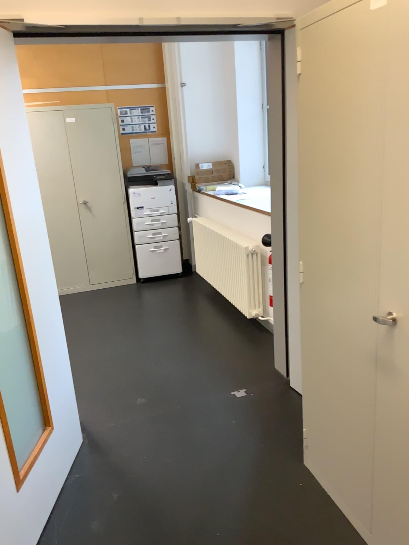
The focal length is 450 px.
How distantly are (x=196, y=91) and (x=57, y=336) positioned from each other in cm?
354

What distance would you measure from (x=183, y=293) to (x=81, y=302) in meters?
1.02

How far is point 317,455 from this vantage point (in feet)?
6.56

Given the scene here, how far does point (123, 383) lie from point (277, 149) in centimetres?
175

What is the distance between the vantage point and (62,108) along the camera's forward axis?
4.48 meters

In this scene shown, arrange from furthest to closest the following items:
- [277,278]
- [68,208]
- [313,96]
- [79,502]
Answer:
[68,208] → [277,278] → [79,502] → [313,96]

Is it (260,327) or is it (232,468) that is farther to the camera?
(260,327)

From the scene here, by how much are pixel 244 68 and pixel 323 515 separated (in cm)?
420

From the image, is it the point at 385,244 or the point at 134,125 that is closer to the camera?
the point at 385,244

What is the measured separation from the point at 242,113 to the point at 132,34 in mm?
2874

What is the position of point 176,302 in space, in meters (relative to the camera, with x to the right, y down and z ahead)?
(-0.26, 0.34, 4.34)

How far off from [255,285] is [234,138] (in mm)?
2103

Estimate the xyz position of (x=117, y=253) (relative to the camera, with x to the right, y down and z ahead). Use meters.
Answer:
(-0.94, -0.14, 4.95)

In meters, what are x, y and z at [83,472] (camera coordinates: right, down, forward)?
(-0.58, 0.99, 2.17)

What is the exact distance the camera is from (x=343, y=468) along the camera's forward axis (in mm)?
1767

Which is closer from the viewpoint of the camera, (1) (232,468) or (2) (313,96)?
(2) (313,96)

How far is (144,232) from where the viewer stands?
488cm

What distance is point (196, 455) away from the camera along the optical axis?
2.23m

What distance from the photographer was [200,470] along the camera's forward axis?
7.00ft

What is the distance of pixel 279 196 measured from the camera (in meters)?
2.61

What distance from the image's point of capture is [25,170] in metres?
1.86

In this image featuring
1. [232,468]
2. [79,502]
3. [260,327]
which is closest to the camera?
[79,502]

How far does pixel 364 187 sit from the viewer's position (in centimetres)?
138
